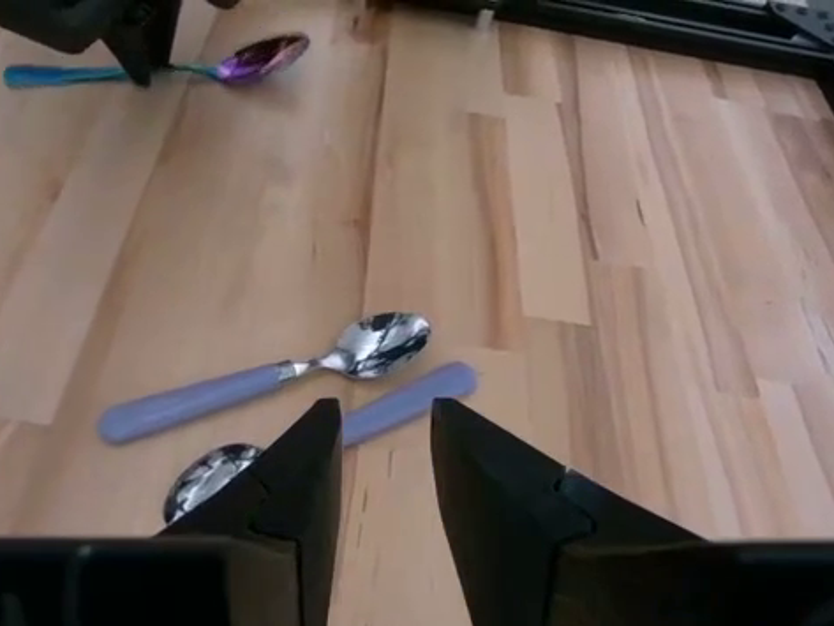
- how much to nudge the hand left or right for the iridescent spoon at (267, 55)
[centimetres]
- Left: 6.3 centimetres
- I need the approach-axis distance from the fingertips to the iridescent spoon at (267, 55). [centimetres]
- 34.8 centimetres
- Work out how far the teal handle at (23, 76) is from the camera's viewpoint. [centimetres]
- 38.7 centimetres
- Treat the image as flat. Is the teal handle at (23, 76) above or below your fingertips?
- Above
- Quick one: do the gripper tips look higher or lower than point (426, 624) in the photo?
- Higher
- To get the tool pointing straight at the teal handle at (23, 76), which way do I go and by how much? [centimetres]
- Left: 22.7 centimetres, then up: 7.6 centimetres
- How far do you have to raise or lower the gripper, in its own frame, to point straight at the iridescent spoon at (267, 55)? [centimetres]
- Up: 9.0 centimetres
